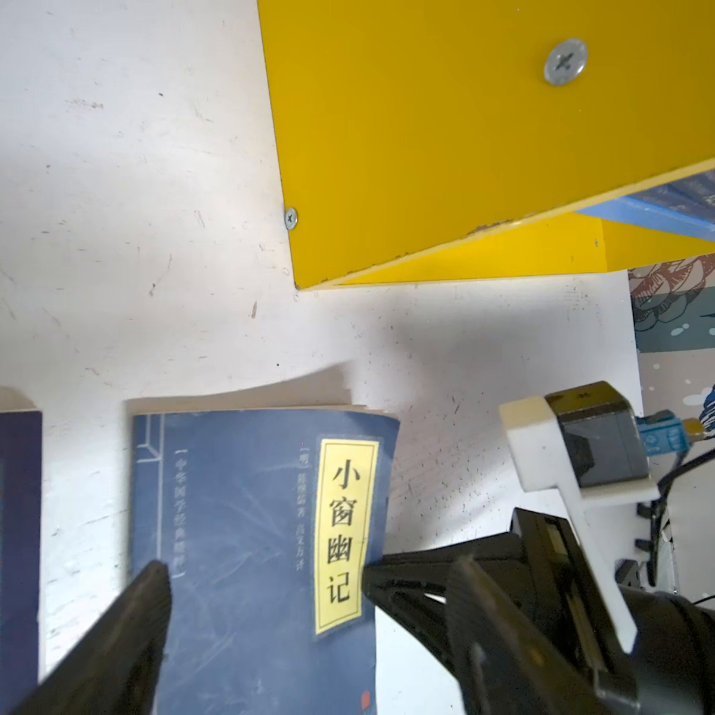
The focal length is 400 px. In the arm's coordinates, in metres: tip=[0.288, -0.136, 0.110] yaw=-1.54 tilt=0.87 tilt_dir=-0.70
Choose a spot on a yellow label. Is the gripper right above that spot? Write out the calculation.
Yellow label: at (347, 475)
Where the gripper would land: (167, 509)
Gap right in the picture ≈ 0.087 m
Gap up in the picture ≈ 0.005 m
Picture right, in the arm's axes = (cos(yaw), sin(yaw)) = (cos(-1.54), sin(-1.54)) = (0.031, -1.000)
Picture up, in the arm's axes = (-sin(yaw), cos(yaw)) = (1.000, 0.031)
Move = gap right × picture right + gap up × picture up = 0.087 × (0.031, -1.000) + 0.005 × (1.000, 0.031) = (0.008, -0.087) m
Target = tip + move = (0.288, -0.136) + (0.008, -0.087) = (0.296, -0.223) m
Length of the move = √(0.008² + (-0.087)²) = 0.087 m
Lined up (within 0.02 m)? 0.087 ≥ 0.02, so no
